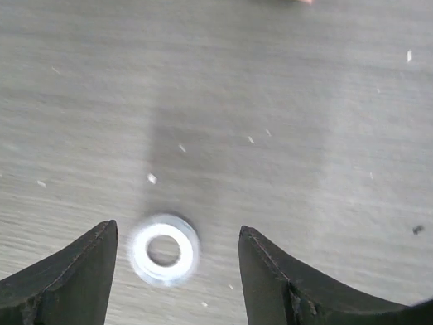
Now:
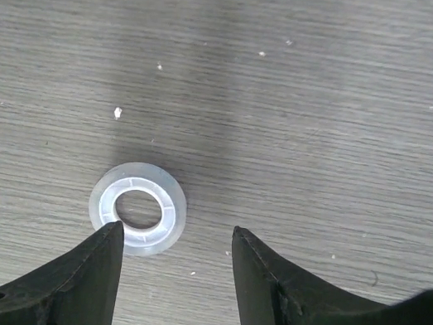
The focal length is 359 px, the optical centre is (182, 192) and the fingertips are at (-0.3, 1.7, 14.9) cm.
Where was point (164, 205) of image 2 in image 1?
[183, 247]
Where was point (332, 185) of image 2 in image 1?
[307, 232]
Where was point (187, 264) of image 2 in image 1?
[201, 296]
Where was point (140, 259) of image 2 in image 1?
[163, 292]
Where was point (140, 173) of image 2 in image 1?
[166, 222]
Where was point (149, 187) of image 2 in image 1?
[172, 232]
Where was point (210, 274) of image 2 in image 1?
[220, 306]
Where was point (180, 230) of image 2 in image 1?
[195, 267]
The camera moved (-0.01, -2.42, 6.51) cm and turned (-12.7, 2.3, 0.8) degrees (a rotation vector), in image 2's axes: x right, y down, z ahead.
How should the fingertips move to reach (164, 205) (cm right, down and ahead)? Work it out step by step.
Match in image 1: (183, 247)
Lens distortion: small
With the camera's turn undone = (183, 247) rotated by (12.7, -2.3, -0.8) degrees = (169, 167)
Shift in y = 167 - 205 = -38 px
Pixels from centre = 167 - 192 = -25 px
Depth = (focal length · move down - pixels from centre · move ahead) / shift = (359 · (-2.42) - (-25) · 6.51) / (-38) = (-868.78 - (-162.75)) / (-38) = -706.03 / (-38) = 18.6 cm
Right of the camera = (x - centre x) · depth / focal length = (164 - 182) · 18.6 / 359 = -0.9 cm
Down from the camera = (y - centre y) · depth / focal length = (205 - 192) · 18.6 / 359 = 0.7 cm
Offset = (right, down, depth) - fingertips = (-0.9, 0.7, 18.6) - (-0.3, 1.7, 14.9) = (-0.6, -1.0, 3.7) cm
If I closed now, would that point be between the fingertips? no
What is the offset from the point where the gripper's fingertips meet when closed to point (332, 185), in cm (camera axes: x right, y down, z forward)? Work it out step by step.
Match in image 1: (307, 232)
Lens distortion: small
With the camera's turn undone = (307, 232) rotated by (12.7, -2.3, -0.8) degrees = (291, 150)
Shift in x = 291 - 332 = -41 px
Pixels from centre = 291 - 182 = 109 px
Depth = (focal length · move right - pixels from centre · move ahead) / shift = (359 · (-0.01) - 109 · 6.51) / (-41) = (-3.59 - 709.59) / (-41) = -713.18 / (-41) = 17.4 cm
Right of the camera = (x - centre x) · depth / focal length = (332 - 182) · 17.4 / 359 = 7.3 cm
Down from the camera = (y - centre y) · depth / focal length = (185 - 192) · 17.4 / 359 = -0.3 cm
Offset = (right, down, depth) - fingertips = (7.3, -0.3, 17.4) - (-0.3, 1.7, 14.9) = (7.6, -2.0, 2.5) cm
If I closed now, would that point be between the fingertips? no
